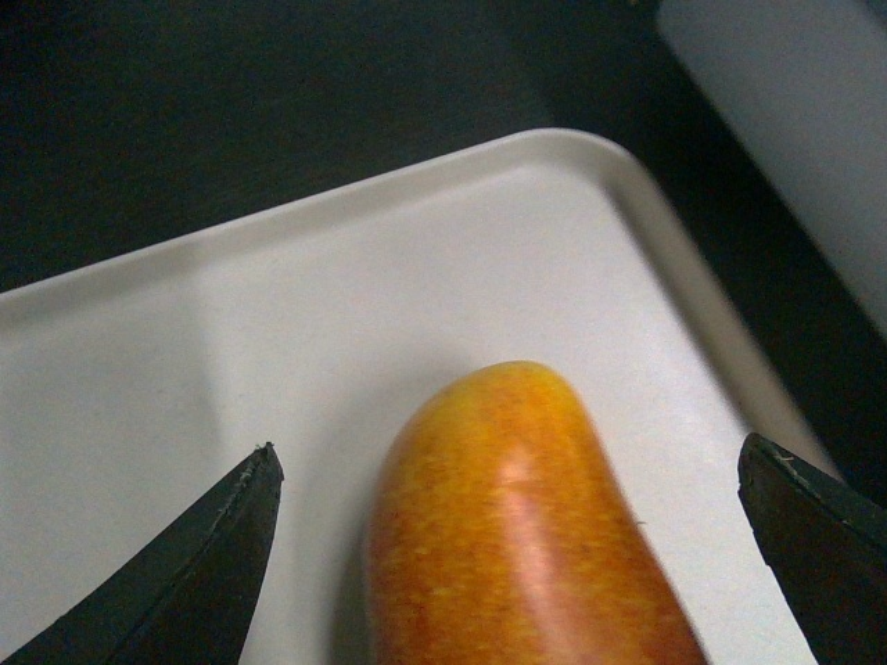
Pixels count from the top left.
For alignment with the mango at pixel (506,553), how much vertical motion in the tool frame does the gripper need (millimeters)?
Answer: 9 down
